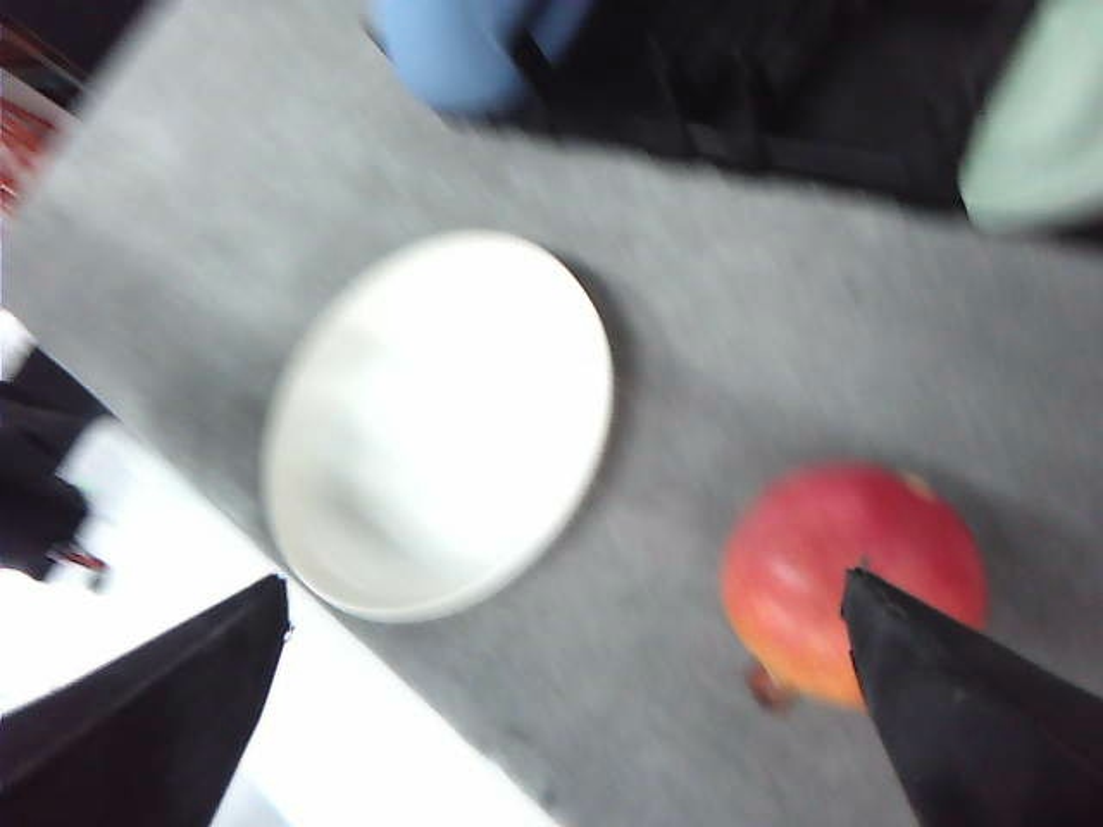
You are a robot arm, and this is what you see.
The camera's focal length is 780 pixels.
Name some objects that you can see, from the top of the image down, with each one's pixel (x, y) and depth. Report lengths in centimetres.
white bowl: [438, 426], 41.3 cm
red pomegranate: [786, 564], 24.5 cm

